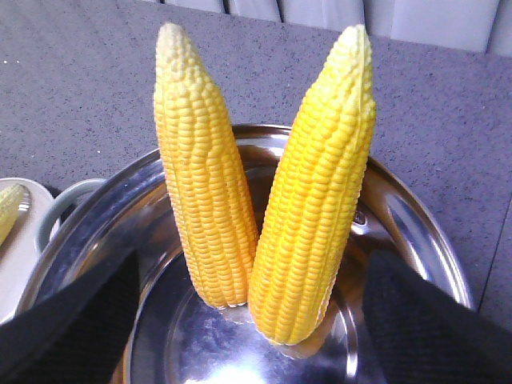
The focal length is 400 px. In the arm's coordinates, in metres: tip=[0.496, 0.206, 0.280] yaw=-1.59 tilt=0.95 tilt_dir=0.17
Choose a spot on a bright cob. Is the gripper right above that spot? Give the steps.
Bright cob: at (310, 211)
Where the gripper would land: (319, 362)
Offset right in the picture ≈ 0.012 m (measured parallel to the ground, though from here the point appears left of the landing spot)
Offset up in the picture ≈ 0.052 m
Picture right, in the arm's axes = (cos(yaw), sin(yaw)) = (cos(-1.59), sin(-1.59)) = (-0.019, -1.000)
Picture up, in the arm's axes = (-sin(yaw), cos(yaw)) = (1.000, -0.019)
Move = offset right · picture right + offset up · picture up = 0.012 · (-0.019, -1.000) + 0.052 · (1.000, -0.019) = (0.052, -0.013) m
Target = tip + move = (0.496, 0.206) + (0.052, -0.013) = (0.548, 0.193) m
Length of the move = √(0.052² + (-0.013)²) = 0.054 m
Lined up (within 0.02 m)? 0.054 ≥ 0.02, so no
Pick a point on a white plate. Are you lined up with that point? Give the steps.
White plate: at (18, 254)
Where the gripper would land: (319, 362)
Offset right in the picture ≈ -0.308 m
Offset up in the picture ≈ 0.115 m
Picture right, in the arm's axes = (cos(yaw), sin(yaw)) = (cos(-1.59), sin(-1.59)) = (-0.019, -1.000)
Picture up, in the arm's axes = (-sin(yaw), cos(yaw)) = (1.000, -0.019)
Move = offset right · picture right + offset up · picture up = -0.308 · (-0.019, -1.000) + 0.115 · (1.000, -0.019) = (0.121, 0.306) m
Target = tip + move = (0.496, 0.206) + (0.121, 0.306) = (0.617, 0.512) m
Length of the move = √(0.121² + 0.306²) = 0.329 m
Lined up (within 0.02 m)? 0.329 ≥ 0.02, so no
